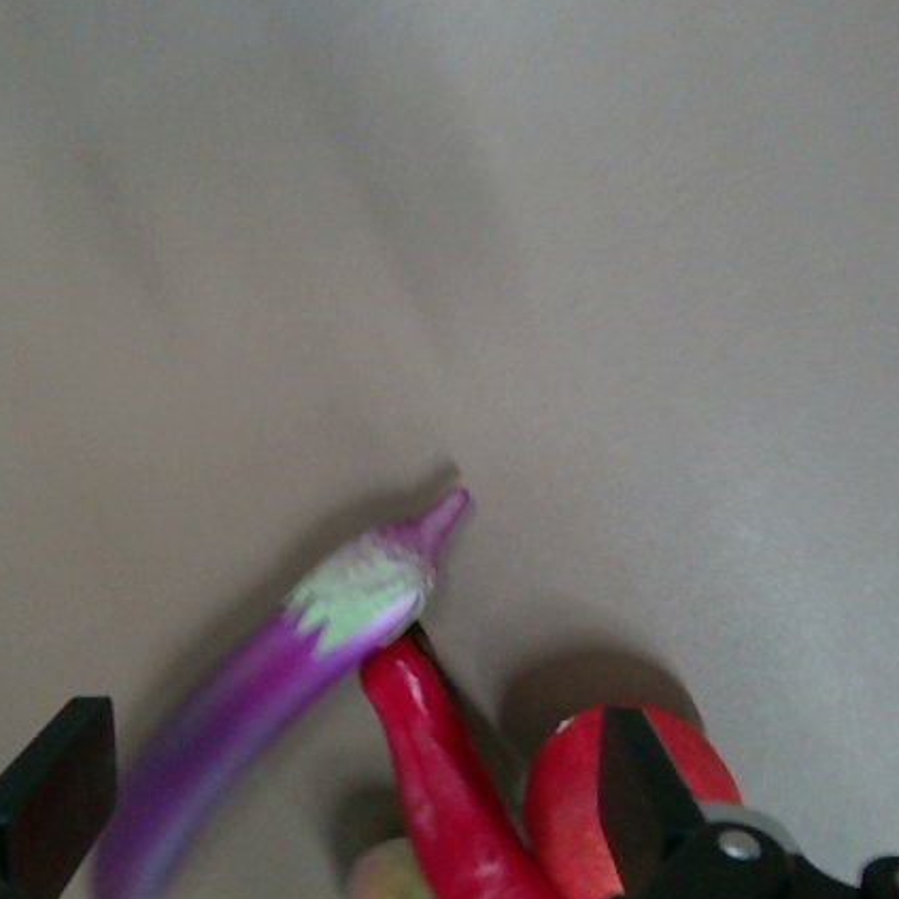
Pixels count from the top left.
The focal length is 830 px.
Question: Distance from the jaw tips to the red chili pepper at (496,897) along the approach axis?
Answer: Approximately 102 millimetres

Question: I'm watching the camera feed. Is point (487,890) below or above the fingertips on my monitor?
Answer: Below

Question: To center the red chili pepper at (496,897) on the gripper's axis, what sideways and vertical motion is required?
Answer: Right 39 millimetres and down 100 millimetres

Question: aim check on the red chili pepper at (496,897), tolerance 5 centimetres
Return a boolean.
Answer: False

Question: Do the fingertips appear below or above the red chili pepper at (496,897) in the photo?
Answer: Above

